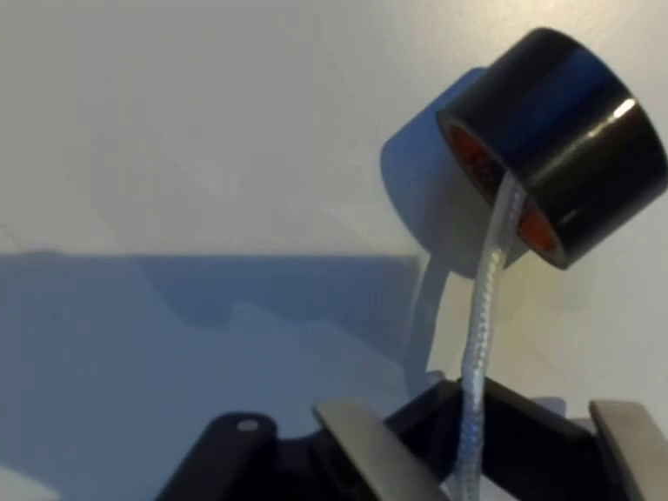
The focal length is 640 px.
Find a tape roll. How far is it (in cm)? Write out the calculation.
Position in the image: (547, 120)
Opposite edges: (490, 67), (624, 222)
Apparent size = sqrt((624 - 490)**2 + (222 - 67)**2) = 205 px
Physical size ~ 4.3 cm
Distance from the camera = focal length * physical size / apparent size = 640 * 4.3 / 205 = 13.4 cm
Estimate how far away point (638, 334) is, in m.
0.176
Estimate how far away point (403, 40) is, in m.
0.155
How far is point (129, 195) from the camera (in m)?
0.162
